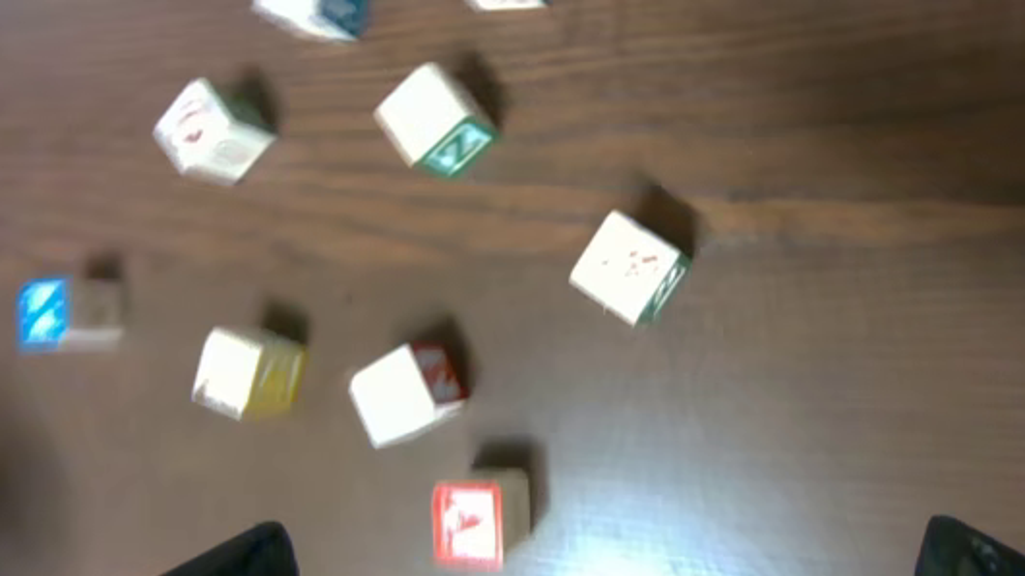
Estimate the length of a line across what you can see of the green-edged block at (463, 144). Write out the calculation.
Physical size ≈ 3.0 cm
Edge pixels: (435, 173), (485, 124)
Size in the image = √((485 - 435)² + (173 - 124)²) = 70 px
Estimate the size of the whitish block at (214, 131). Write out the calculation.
Physical size ≈ 4.5 cm
Edge pixels: (181, 170), (242, 100)
Size in the image = √((242 - 181)² + (170 - 100)²) = 93 px
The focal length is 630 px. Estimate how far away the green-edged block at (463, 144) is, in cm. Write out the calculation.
Depth = focal length × physical size / size in the image = 630 × 3.0 / 70 = 27.0 cm
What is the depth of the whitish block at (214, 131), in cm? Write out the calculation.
Depth = focal length × physical size / size in the image = 630 × 4.5 / 93 = 30.5 cm
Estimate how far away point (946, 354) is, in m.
0.226
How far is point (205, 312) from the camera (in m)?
0.322
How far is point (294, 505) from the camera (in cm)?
30.8
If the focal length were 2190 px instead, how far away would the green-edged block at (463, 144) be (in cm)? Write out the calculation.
Depth = focal length × physical size / size in the image = 2190 × 3.0 / 70 = 93.9 cm
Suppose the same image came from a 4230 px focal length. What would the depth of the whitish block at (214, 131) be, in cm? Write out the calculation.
Depth = focal length × physical size / size in the image = 4230 × 4.5 / 93 = 204.7 cm
